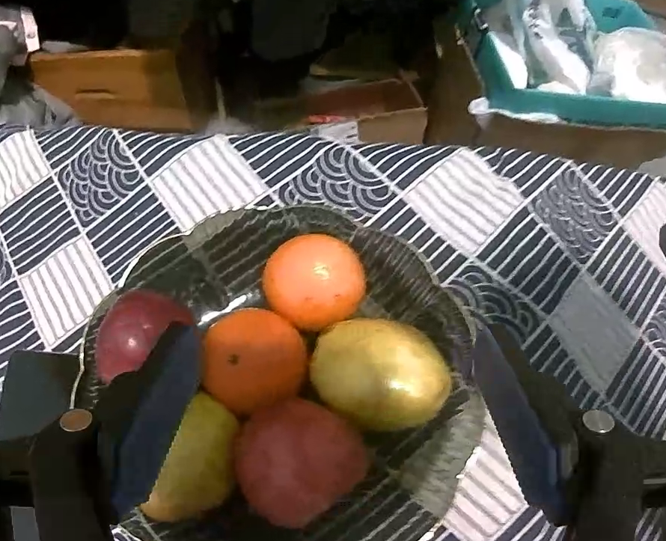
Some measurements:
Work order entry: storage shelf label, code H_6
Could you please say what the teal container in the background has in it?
There are clear and whitish plastic bags in the teal container.
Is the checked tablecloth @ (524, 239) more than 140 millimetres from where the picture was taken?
yes
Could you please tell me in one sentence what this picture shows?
A two-fingered gripper is held over a clear bowl of assorted fruit on a patterned cloth.
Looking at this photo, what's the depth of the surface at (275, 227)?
318 millimetres
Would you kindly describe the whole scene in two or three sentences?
A see-through bowl with orange, red and yellow fruit sits on a dark blue and white patchwork-patterned cloth, with the dark fingers of a gripper reaching in from either side. Behind the cloth are some cardboard boxes in a dim area, and a teal container holding clear plastic bags is at the top right.
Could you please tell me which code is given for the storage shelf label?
H_6
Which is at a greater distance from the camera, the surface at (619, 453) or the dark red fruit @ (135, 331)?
the dark red fruit @ (135, 331)
